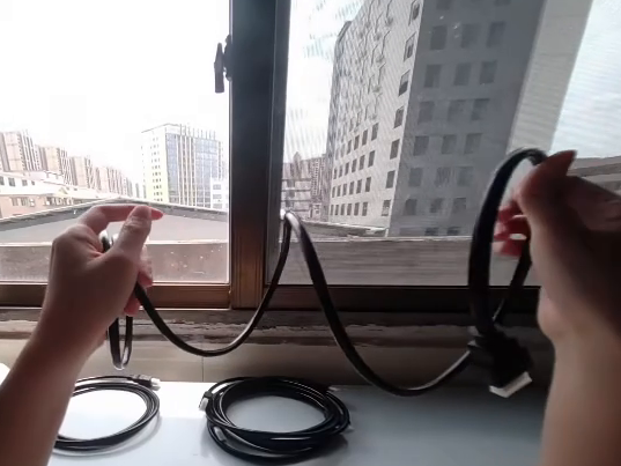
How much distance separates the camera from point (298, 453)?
33.3cm

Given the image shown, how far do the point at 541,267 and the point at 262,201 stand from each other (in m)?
0.351

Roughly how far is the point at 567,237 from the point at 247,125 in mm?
387

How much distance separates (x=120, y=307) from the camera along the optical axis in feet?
0.547

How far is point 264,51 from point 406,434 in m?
0.595

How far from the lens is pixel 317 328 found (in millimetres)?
536

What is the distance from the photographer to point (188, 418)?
355mm

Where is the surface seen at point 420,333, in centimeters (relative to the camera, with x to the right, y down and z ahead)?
(15.9, 19.7, 57.9)

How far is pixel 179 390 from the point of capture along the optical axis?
0.424 meters

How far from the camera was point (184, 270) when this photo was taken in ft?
1.821

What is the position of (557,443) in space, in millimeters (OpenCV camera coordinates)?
(117, 135, 195)

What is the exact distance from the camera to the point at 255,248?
516 millimetres

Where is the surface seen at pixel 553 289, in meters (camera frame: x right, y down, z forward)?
(0.112, 0.039, 0.214)

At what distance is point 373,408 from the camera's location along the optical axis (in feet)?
1.393

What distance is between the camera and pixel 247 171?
0.500 m
